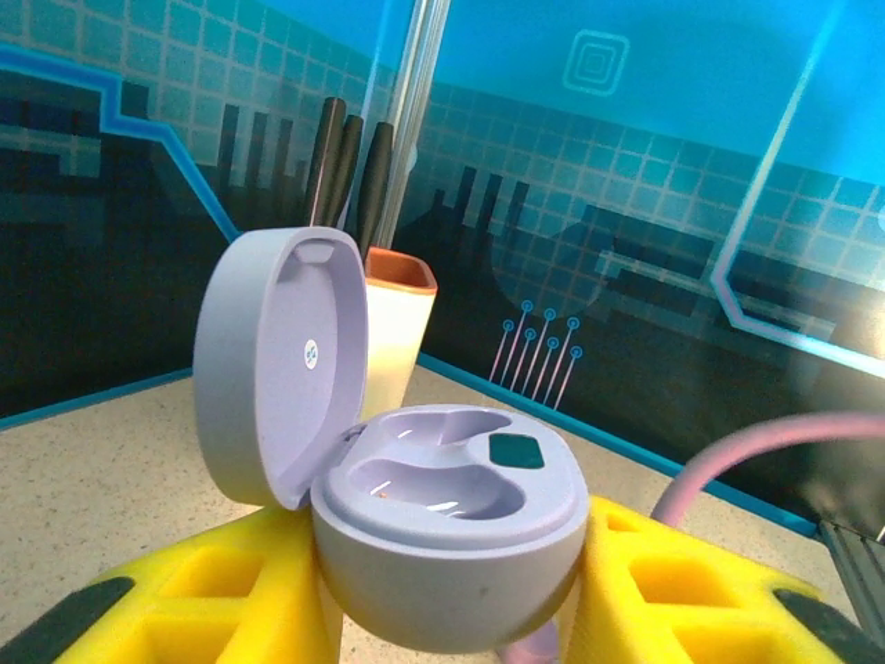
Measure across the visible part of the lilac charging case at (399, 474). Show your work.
True span ≈ 5.8 cm
Edge pixels: (206, 291), (550, 616)
Span in the image = sqrt((550 - 206)^2 + (616 - 291)^2) = 473 px
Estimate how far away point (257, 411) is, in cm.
6.0
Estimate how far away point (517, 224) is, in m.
0.80
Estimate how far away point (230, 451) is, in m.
0.06
